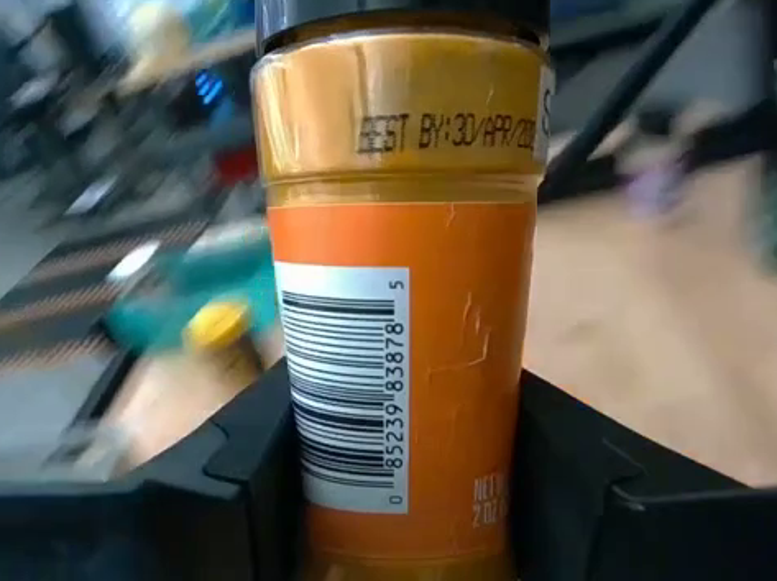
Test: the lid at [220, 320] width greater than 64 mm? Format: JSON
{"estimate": false}
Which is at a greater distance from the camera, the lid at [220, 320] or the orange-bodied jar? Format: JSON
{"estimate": "lid"}
